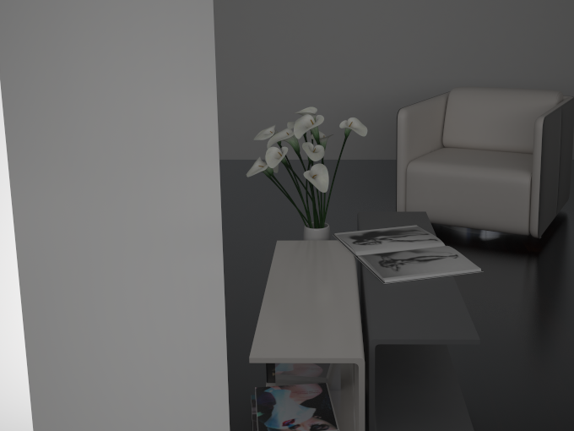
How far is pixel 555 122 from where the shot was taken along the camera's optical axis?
12.2 ft

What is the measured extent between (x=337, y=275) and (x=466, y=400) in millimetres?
562

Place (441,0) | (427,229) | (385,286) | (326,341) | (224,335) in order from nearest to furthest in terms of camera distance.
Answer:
(224,335)
(326,341)
(385,286)
(427,229)
(441,0)

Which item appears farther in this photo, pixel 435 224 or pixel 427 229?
pixel 435 224

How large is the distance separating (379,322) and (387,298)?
18 centimetres

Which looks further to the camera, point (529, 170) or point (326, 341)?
point (529, 170)

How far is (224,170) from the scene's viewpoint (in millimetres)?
5568

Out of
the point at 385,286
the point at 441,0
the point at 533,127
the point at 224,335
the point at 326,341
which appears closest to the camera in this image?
the point at 224,335

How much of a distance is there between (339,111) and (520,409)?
3.74 metres

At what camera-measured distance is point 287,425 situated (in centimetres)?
215

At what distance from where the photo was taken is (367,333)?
2.16 metres

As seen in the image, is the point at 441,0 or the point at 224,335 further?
the point at 441,0

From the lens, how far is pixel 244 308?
3066 mm

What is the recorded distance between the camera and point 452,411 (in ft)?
7.40

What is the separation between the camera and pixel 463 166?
12.4 ft

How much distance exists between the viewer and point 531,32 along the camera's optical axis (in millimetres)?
5434

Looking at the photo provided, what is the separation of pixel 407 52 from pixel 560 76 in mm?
1165

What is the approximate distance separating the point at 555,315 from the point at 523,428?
0.85m

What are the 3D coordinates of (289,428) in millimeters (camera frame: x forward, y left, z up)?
(2133, -7, -589)

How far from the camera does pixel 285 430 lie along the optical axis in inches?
83.5

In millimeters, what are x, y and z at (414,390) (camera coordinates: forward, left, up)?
(2379, -402, -544)

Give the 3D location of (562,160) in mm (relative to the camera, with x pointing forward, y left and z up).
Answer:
(4002, -1502, 296)

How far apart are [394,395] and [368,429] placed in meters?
0.19
